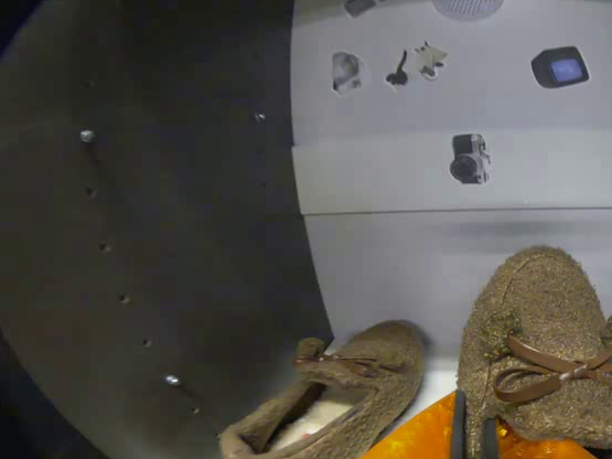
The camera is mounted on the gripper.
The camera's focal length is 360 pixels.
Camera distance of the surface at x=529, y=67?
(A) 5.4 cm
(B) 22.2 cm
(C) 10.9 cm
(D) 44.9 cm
B
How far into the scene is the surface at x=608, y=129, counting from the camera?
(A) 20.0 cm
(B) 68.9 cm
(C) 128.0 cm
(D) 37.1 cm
A
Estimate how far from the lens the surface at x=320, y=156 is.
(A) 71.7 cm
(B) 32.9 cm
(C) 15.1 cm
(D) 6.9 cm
B
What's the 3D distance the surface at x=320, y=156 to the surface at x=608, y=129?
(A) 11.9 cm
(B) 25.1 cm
B
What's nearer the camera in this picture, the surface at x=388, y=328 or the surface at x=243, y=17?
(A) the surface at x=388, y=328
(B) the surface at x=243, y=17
B
